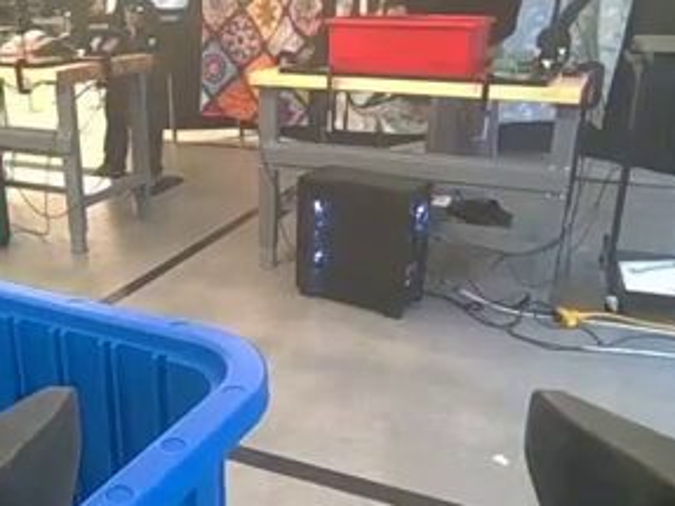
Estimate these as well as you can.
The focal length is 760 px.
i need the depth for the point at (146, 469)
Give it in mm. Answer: Around 245 mm.
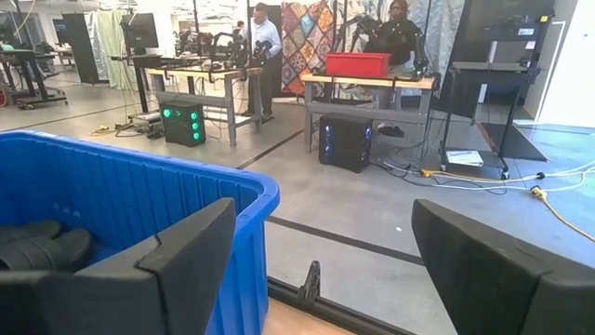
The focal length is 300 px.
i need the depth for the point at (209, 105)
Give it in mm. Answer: Around 3486 mm.
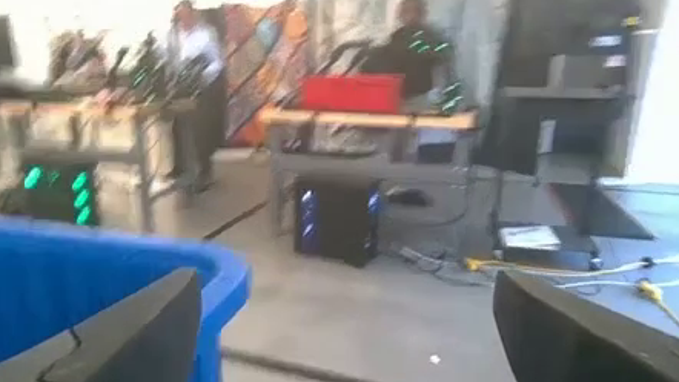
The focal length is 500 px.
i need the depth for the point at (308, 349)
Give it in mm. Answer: Around 2050 mm.
